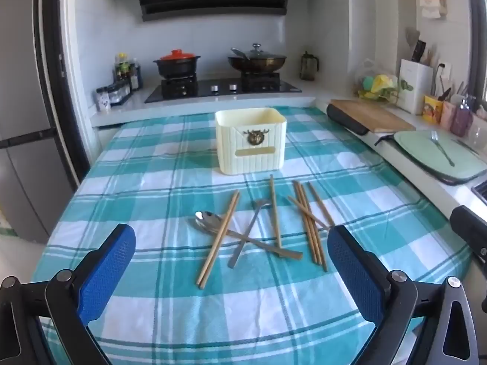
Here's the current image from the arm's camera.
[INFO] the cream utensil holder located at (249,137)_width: 16 centimeters
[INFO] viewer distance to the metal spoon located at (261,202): 45 centimeters
